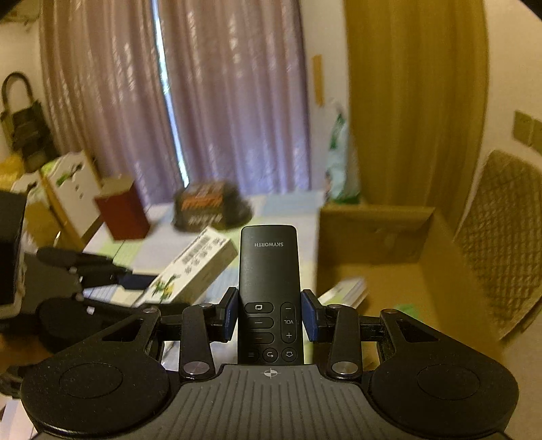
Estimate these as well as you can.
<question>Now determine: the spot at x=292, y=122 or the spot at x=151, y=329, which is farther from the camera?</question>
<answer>The spot at x=292, y=122.</answer>
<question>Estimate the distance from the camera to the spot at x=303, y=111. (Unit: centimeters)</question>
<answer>130.5 centimeters.</answer>
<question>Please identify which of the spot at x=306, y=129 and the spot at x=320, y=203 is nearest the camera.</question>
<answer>The spot at x=320, y=203.</answer>
